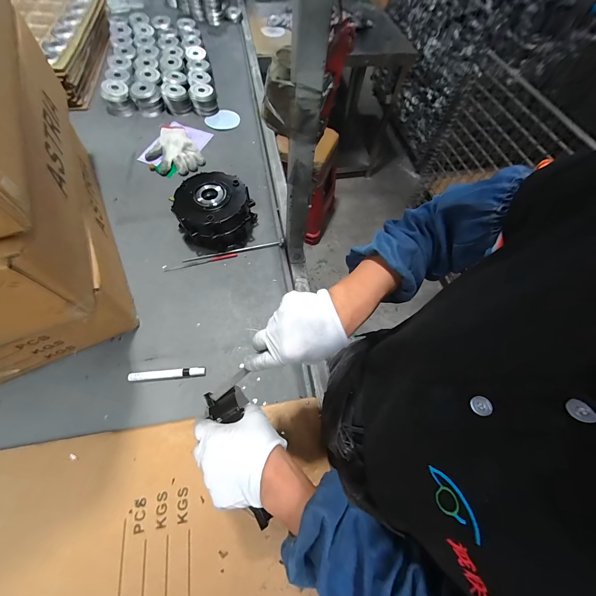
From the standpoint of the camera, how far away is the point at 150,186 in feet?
2.550

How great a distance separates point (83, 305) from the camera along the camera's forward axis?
15.50 inches

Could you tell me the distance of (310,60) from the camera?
33.7 centimetres

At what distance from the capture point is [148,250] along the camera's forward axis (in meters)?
0.675

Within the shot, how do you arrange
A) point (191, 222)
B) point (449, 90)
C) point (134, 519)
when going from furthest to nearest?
point (449, 90)
point (191, 222)
point (134, 519)

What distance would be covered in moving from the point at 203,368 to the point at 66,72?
3.332ft

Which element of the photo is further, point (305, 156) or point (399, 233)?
point (305, 156)

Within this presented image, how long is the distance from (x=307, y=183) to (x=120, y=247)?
491 millimetres

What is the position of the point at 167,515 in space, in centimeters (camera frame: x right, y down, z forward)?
(-20.9, 34.6, 43.2)

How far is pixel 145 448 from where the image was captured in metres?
0.470

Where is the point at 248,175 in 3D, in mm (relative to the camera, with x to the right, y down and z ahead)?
(-153, -378, 833)

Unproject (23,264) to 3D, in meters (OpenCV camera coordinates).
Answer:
(-0.307, -0.038, 0.302)

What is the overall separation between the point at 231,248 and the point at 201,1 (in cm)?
127.4

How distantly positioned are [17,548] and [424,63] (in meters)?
2.741

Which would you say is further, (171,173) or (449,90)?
(449,90)

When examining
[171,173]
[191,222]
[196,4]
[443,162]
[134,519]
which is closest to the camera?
[134,519]

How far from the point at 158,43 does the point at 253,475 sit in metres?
1.420

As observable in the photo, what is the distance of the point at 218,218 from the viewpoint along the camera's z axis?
0.614 meters

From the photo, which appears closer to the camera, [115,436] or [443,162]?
[115,436]

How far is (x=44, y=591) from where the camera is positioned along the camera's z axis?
1.260 ft

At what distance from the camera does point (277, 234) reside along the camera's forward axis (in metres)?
0.722

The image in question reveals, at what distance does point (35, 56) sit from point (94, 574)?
914 mm

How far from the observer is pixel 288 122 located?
0.409 metres
